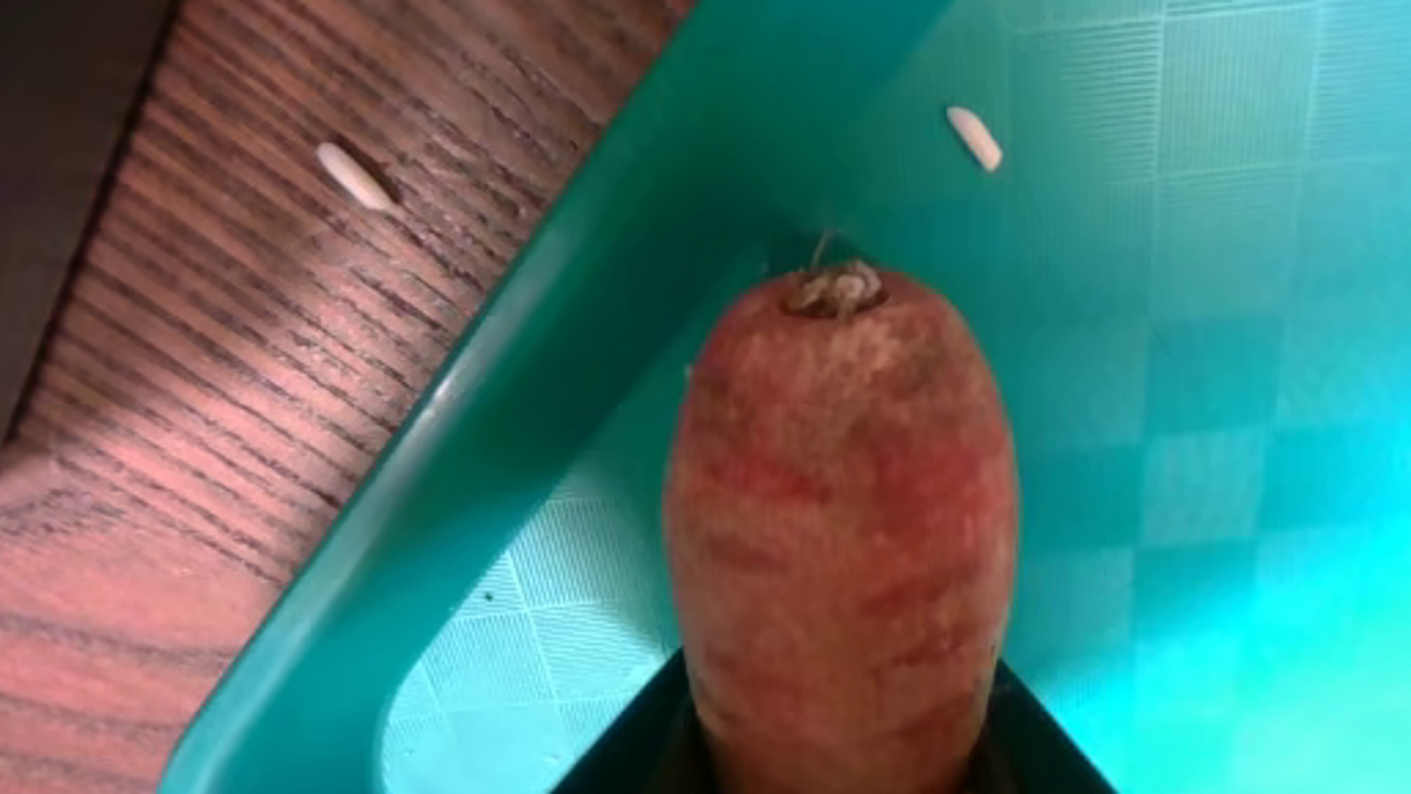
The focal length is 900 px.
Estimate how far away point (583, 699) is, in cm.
9.7
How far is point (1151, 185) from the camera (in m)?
0.076
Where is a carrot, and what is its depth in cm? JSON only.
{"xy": [841, 476], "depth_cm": 6.1}
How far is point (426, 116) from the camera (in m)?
0.073
